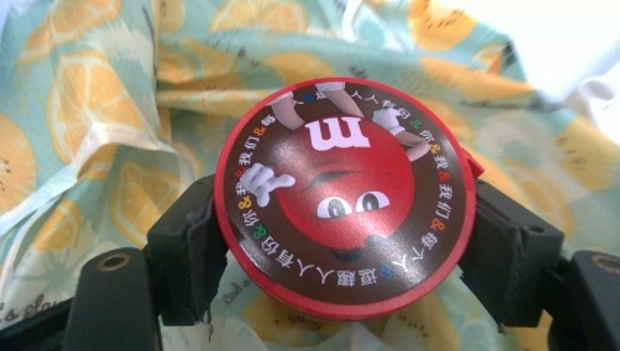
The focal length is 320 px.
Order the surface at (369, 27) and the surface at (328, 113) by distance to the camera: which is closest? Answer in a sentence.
The nearer one is the surface at (328, 113).
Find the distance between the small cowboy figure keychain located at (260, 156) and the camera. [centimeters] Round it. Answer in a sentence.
There isn't a small cowboy figure keychain in this view.
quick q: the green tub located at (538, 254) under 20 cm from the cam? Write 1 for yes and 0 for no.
I don't see the green tub anywhere in the frame.
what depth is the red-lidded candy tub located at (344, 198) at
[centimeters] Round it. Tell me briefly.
Close to 7 cm.
